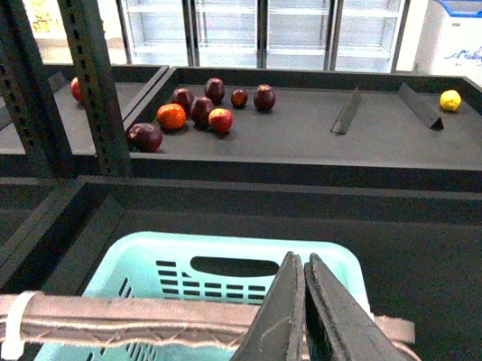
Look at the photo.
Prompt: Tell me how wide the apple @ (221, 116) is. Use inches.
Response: 2.8 inches

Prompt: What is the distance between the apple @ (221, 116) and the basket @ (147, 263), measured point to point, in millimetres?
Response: 727 millimetres

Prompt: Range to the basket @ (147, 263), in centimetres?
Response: 42.4 centimetres

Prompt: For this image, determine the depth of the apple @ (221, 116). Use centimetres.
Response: 108.7 centimetres

